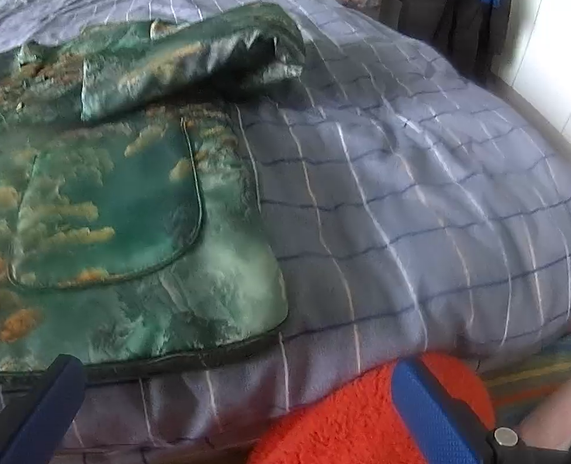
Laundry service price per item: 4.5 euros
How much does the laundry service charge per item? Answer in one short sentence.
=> The laundry service charges 4.5 euros per item.
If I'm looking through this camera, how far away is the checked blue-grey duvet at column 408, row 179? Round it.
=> roughly 30 cm
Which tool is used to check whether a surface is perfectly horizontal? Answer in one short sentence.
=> A spirit level is used to check whether a surface is horizontal.
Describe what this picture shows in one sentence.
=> A shiny green patterned garment lies folded on a bed with checked bedding, with a fluffy red item in front and two blue gripper fingers at the bottom edge.
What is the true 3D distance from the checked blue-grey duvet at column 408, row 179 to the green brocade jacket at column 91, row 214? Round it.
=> roughly 26 cm
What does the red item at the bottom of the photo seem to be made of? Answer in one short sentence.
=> It seems to be made of a soft, fluffy fabric.
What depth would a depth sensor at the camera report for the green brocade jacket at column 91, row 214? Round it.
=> roughly 22 cm
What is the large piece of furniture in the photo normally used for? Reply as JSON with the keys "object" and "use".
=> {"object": "bed", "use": "sleeping"}
